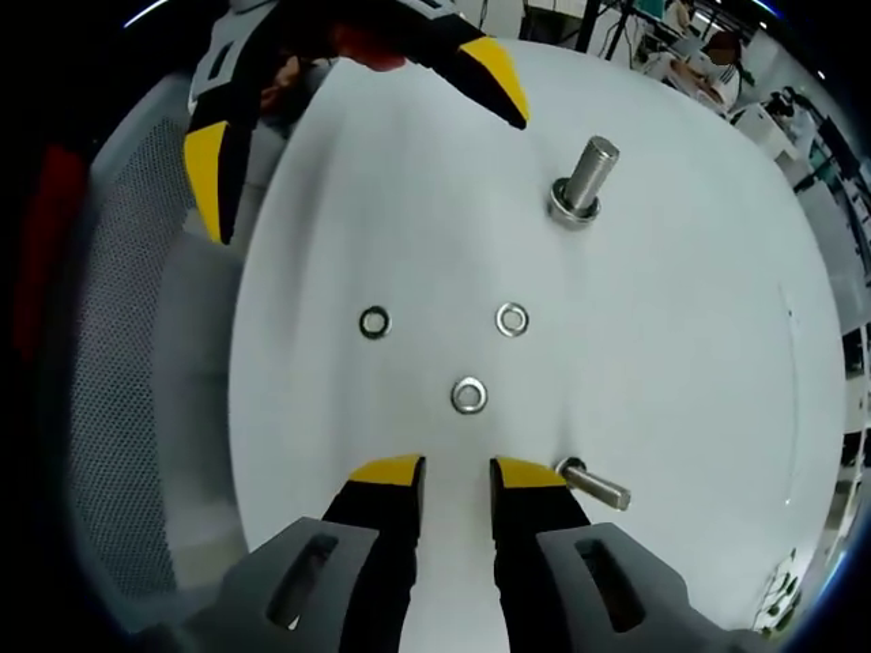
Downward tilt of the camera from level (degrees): 75
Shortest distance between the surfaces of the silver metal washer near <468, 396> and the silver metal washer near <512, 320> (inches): 1
